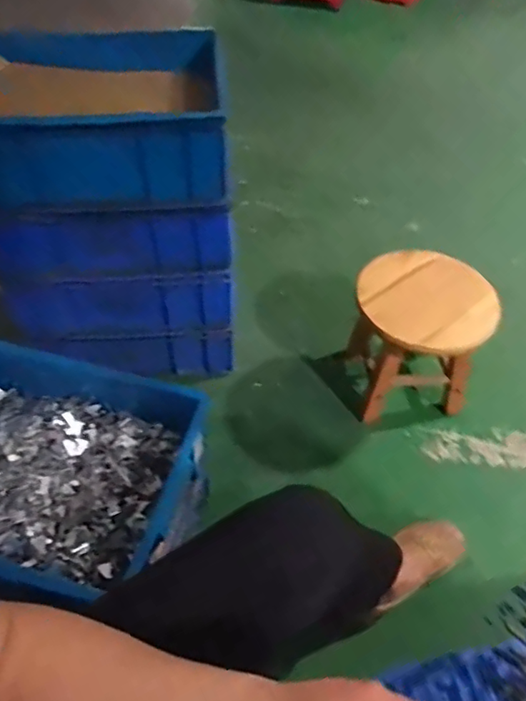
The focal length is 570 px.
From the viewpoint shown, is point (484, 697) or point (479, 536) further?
point (479, 536)

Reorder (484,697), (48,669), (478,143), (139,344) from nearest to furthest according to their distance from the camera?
(48,669)
(484,697)
(139,344)
(478,143)

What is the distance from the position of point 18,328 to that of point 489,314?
2.876 ft

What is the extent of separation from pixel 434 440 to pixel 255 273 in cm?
77.8

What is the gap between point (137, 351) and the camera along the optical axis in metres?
1.110

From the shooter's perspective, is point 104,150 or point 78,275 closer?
point 104,150

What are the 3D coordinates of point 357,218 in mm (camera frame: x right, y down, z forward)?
(252, -350, 1514)

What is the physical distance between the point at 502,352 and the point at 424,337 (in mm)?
867

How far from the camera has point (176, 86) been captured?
1076mm

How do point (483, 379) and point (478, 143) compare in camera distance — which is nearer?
point (478, 143)

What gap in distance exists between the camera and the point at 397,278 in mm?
1034

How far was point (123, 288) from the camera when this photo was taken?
1.006 m

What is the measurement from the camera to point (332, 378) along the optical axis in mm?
1211

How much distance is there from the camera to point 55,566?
0.707 meters

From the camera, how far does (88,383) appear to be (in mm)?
899

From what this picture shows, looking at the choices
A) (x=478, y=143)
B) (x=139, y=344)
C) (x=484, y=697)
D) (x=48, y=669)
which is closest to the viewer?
(x=48, y=669)

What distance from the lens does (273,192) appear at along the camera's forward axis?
1.501 metres

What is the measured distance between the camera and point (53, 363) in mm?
871

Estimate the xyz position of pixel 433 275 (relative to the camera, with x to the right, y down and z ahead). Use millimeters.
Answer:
(306, -135, 1023)

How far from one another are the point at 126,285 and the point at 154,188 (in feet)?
0.695

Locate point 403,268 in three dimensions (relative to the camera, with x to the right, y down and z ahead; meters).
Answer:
(0.257, -0.151, 1.044)

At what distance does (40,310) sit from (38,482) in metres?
0.419

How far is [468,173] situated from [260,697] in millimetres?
1367
